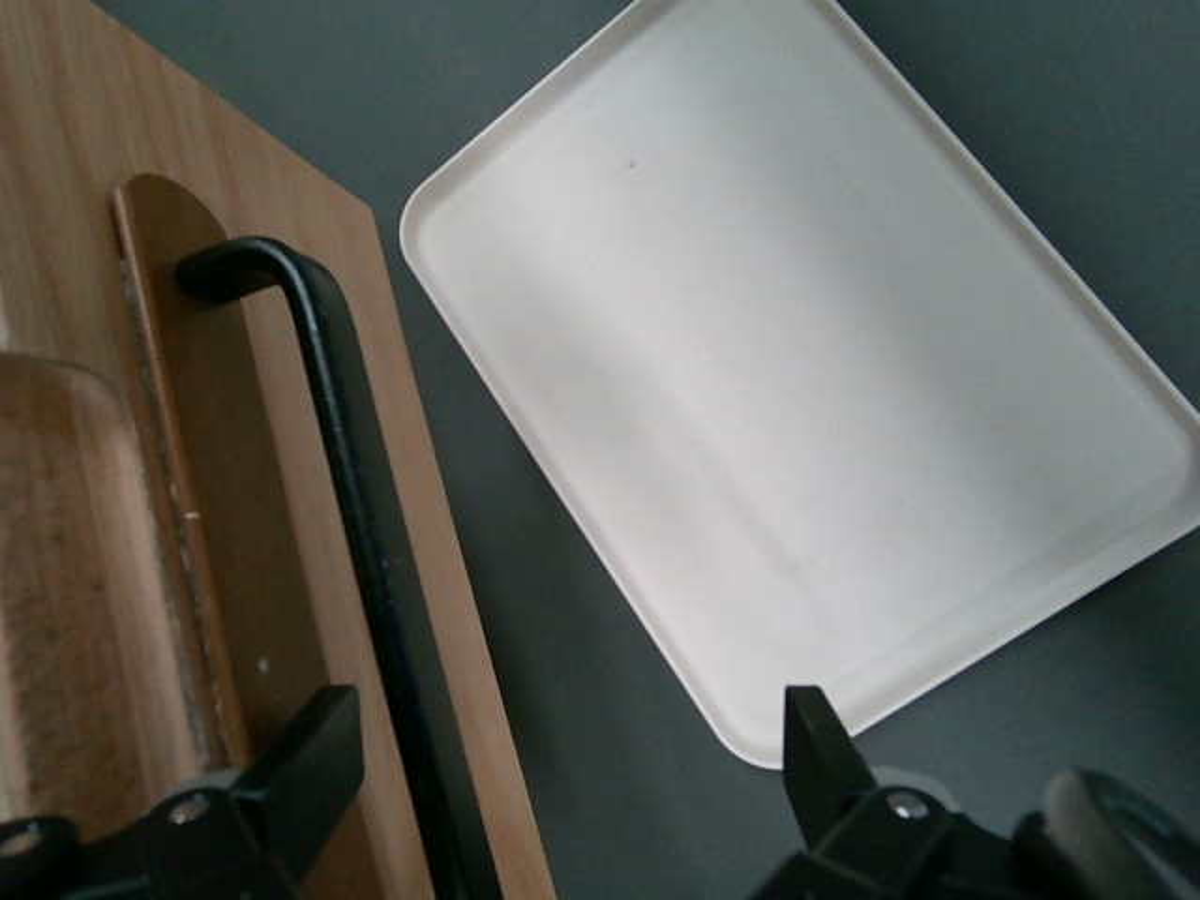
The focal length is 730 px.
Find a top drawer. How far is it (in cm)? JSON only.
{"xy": [77, 432], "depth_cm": 13.6}
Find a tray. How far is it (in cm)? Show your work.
Pixel: (807, 375)
Edges: (561, 496), (1011, 201)
Span in the image = √((1011 − 561)² + (496 − 201)²) = 538 px
True span ≈ 27.5 cm
Distance from the camera = focal length × true span ÷ span in the image = 730 × 27.5 ÷ 538 = 37.3 cm
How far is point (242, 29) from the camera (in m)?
0.479
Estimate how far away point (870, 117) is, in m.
0.377
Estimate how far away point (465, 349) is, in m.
0.422
